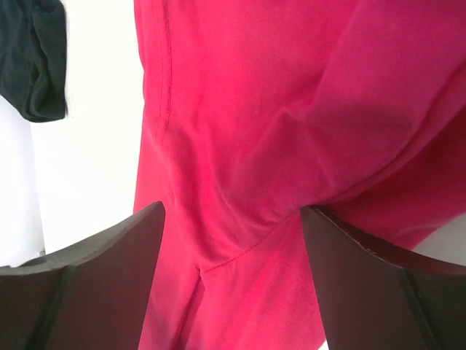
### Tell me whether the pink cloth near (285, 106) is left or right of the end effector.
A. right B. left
A

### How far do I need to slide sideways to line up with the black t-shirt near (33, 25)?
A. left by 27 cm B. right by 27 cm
A

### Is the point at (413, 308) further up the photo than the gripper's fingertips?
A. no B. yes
A

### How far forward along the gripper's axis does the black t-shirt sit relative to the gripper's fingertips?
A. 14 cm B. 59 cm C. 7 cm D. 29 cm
D

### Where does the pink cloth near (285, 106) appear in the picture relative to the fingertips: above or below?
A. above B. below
A

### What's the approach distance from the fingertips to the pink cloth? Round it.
3 cm.

